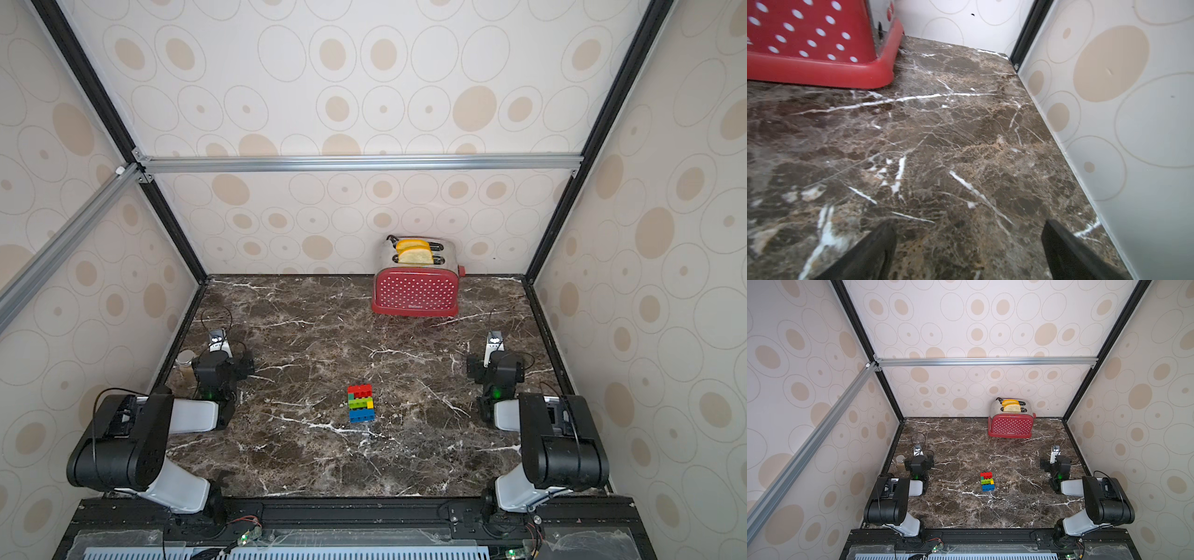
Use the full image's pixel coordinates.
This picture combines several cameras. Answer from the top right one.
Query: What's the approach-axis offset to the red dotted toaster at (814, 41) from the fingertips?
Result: Close to 12.0 cm.
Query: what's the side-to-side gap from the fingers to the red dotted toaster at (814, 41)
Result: I'd say 15.9 cm to the left.
